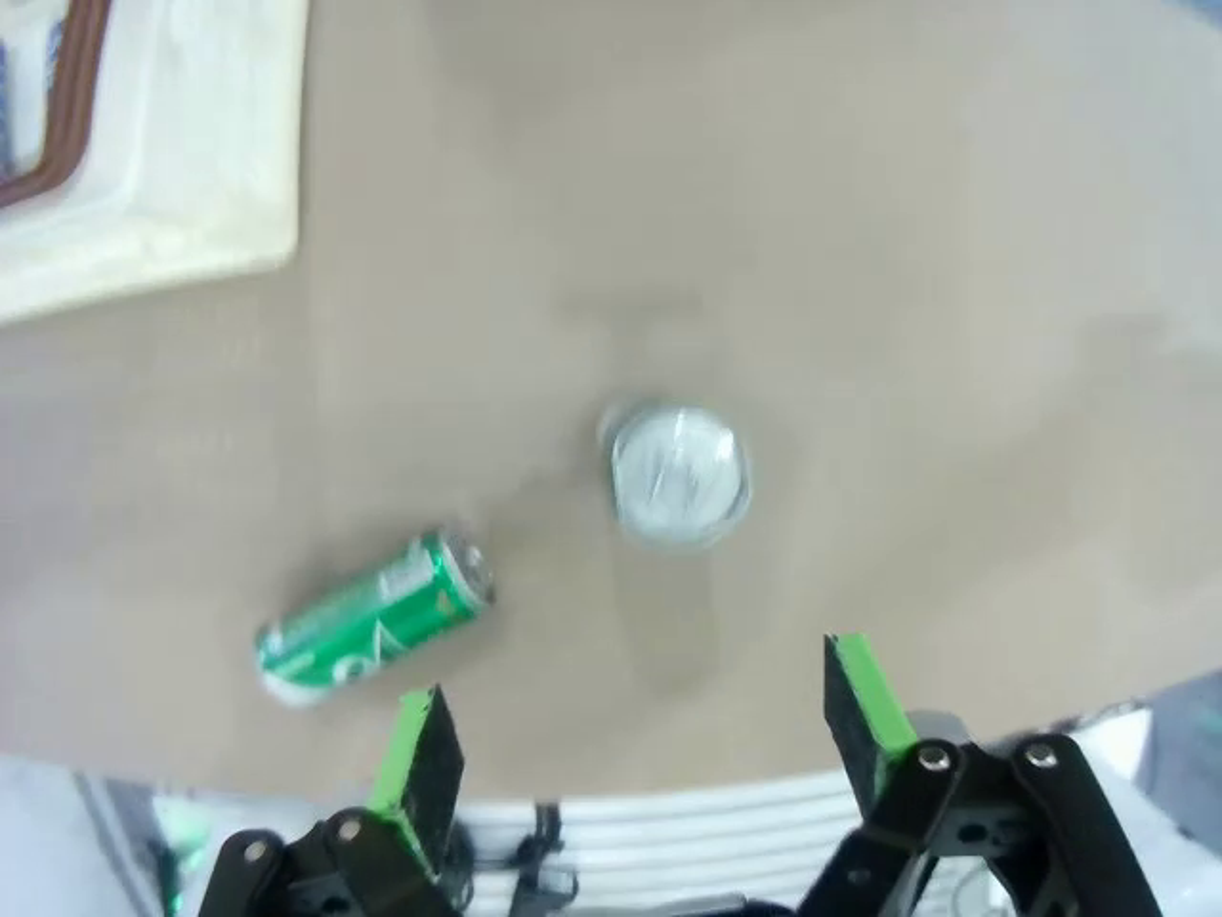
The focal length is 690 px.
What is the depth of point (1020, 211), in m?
0.394
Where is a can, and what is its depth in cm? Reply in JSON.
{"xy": [434, 587], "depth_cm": 32.1}
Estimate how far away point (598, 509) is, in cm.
37.3
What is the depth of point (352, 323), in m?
0.341
